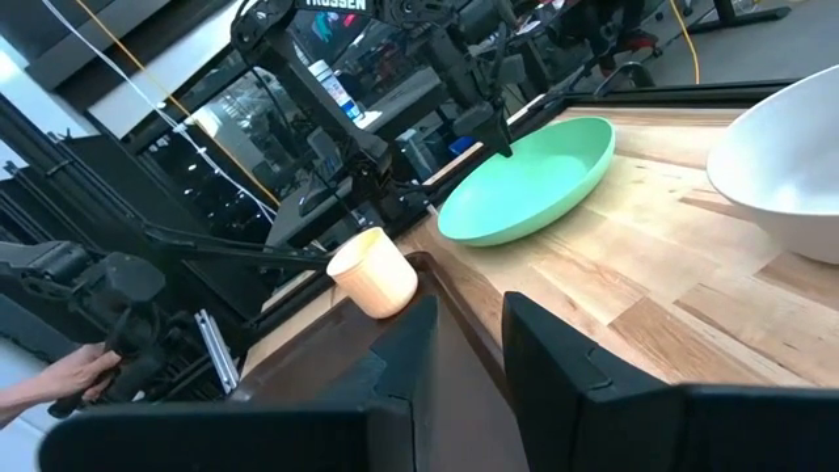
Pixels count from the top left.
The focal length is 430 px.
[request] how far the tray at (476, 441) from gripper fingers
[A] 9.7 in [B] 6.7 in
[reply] A
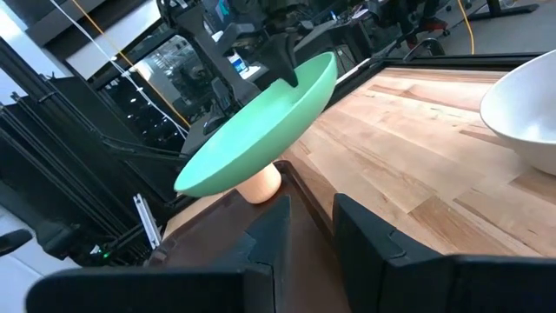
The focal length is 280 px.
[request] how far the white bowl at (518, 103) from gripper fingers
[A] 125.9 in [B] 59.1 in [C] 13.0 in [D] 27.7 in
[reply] C
